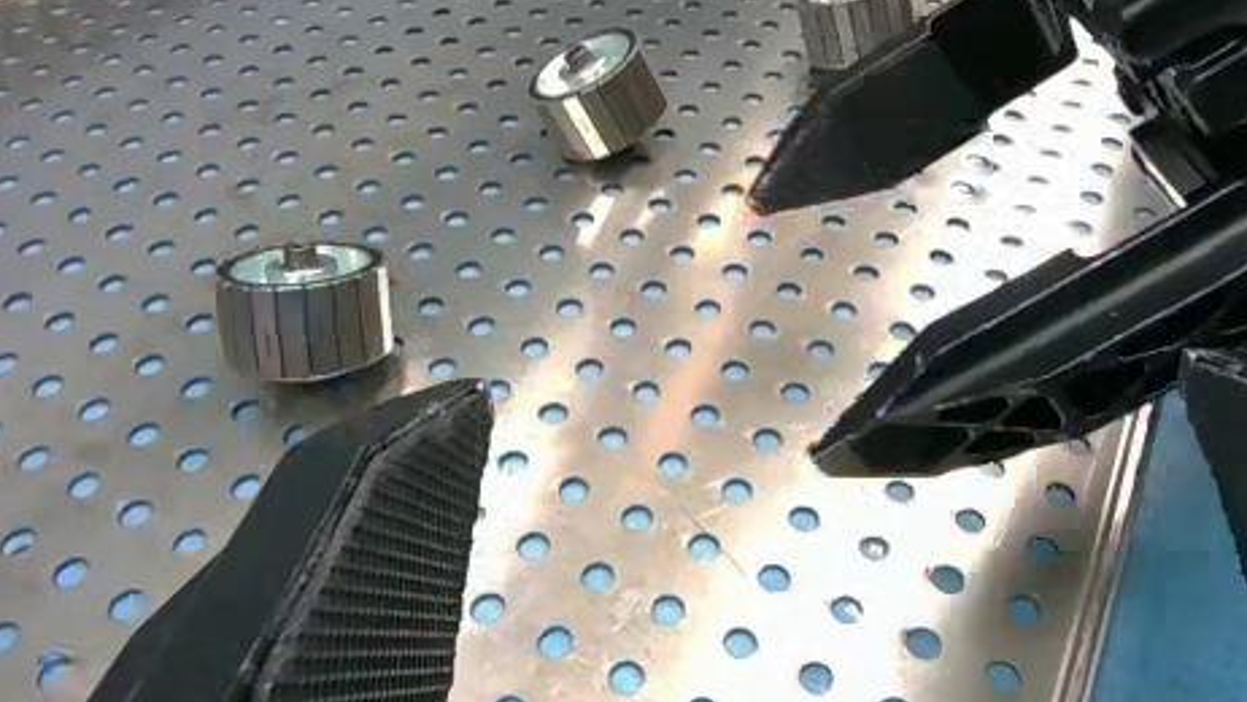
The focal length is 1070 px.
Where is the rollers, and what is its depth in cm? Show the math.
Pixel: (306, 314)
Edge pixels: (216, 321), (388, 305)
Apparent size = √((388 - 216)² + (321 - 305)²) = 173 px
Actual size ≈ 3.6 cm
Distance from the camera = focal length × actual size / apparent size = 1070 × 3.6 / 173 = 22.3 cm
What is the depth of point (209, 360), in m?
0.241
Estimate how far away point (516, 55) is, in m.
0.341
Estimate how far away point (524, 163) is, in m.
0.302
